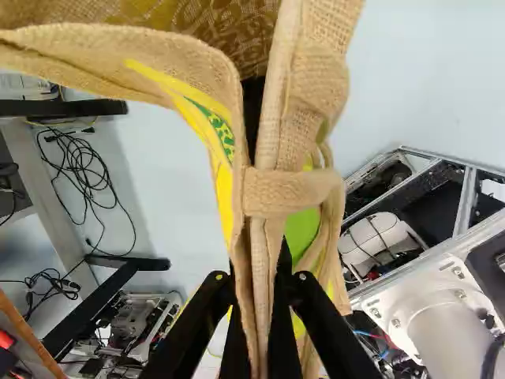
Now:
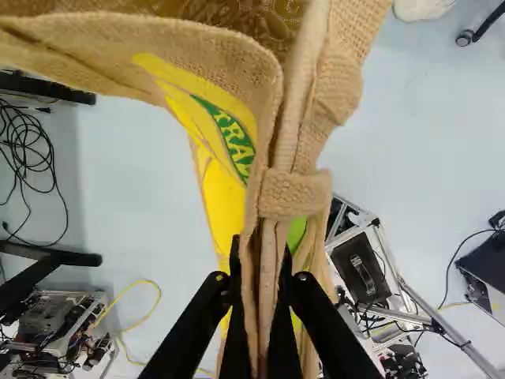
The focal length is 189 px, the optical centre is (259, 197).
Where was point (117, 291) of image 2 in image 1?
[189, 291]
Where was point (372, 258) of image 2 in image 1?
out of view
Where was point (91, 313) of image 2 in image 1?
[168, 314]
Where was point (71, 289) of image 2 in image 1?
[151, 291]
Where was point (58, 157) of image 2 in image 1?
[112, 173]
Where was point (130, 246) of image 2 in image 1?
[190, 249]
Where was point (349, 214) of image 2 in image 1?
[484, 183]
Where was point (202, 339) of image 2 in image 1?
on the gripper
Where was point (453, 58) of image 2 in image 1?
out of view
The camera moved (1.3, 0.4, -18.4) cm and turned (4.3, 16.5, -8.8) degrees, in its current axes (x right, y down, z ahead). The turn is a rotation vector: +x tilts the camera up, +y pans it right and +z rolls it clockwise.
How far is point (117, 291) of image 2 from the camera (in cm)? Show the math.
Match in image 1: (189, 291)
Lens distortion: small
With the camera's turn undone = (189, 291) rotated by (-4.3, -16.5, 8.8) degrees = (93, 310)
Shift in x = 93 - 117 = -24 px
Pixels from centre = 93 - 259 = -166 px
Depth = (focal length × move right - pixels from centre × move ahead) / shift = (189 × 1.3 - (-166) × (-18.4)) / (-24) = (245.7 - 3054.4) / (-24) = -2808.7 / (-24) = 117.0 cm
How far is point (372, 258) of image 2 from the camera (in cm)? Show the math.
Match in image 1: out of view, so can't triangulate
Estimated depth ≈ 64.7 cm
